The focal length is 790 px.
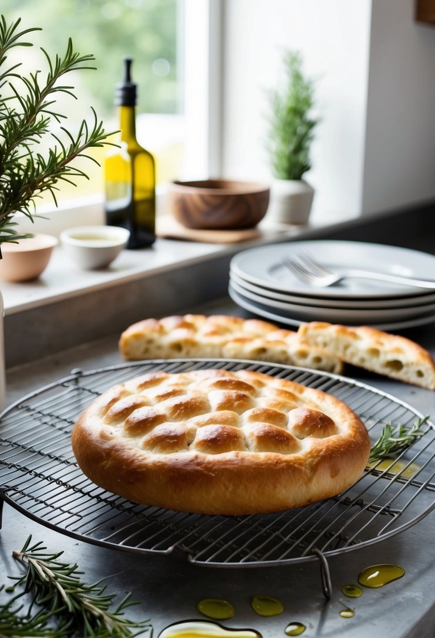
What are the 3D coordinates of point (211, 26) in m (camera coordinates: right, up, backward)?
(-0.02, 0.75, -2.04)

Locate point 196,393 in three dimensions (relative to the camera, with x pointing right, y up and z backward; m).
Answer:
(-0.02, -0.08, -0.88)

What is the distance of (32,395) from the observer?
0.96 m

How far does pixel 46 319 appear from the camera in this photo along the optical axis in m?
1.33

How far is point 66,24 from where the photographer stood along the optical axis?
7.01 meters

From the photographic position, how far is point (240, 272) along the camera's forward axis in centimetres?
146

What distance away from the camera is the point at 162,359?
120cm

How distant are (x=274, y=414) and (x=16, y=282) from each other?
28.3 inches

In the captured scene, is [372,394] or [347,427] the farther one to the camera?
[372,394]

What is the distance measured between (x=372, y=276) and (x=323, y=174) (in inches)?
25.1

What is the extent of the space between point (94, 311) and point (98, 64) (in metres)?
5.64

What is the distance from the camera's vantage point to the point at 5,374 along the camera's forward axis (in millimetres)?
1241

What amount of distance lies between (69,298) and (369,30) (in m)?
1.05

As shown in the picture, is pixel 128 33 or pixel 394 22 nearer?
pixel 394 22

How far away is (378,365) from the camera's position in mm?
1238

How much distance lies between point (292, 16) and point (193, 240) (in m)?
0.69

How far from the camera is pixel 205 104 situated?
209cm

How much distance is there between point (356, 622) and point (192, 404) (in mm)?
280

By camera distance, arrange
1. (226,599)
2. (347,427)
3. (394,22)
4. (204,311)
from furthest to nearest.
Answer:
1. (394,22)
2. (204,311)
3. (347,427)
4. (226,599)

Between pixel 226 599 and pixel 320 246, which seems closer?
pixel 226 599

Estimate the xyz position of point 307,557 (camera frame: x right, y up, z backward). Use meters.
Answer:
(0.07, -0.20, -0.66)

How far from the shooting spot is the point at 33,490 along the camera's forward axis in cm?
84

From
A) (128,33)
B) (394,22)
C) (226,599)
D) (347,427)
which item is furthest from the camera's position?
(128,33)
